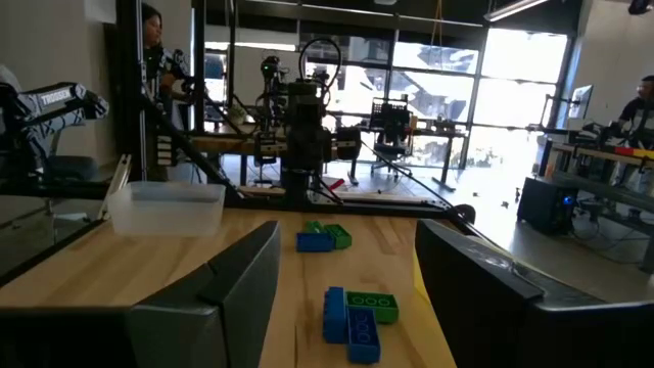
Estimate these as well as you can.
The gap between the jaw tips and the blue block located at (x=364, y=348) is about 26.7 centimeters.
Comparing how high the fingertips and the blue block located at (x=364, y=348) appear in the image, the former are higher.
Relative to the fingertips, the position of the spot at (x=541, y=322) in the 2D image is lower.
